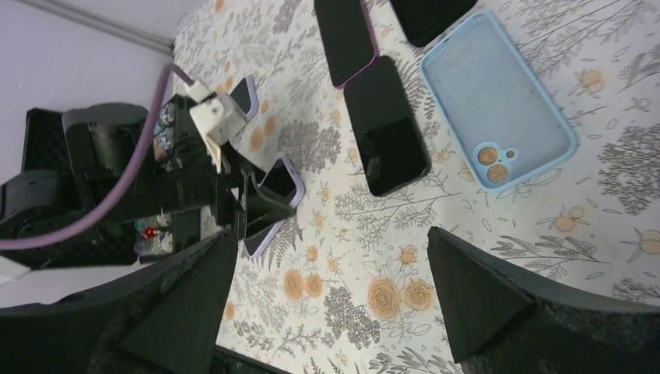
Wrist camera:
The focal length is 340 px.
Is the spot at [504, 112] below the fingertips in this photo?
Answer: No
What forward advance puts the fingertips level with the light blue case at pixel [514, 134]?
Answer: 12.7 cm
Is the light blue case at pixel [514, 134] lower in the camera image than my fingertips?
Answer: No
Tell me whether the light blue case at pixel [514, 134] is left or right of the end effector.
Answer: Right
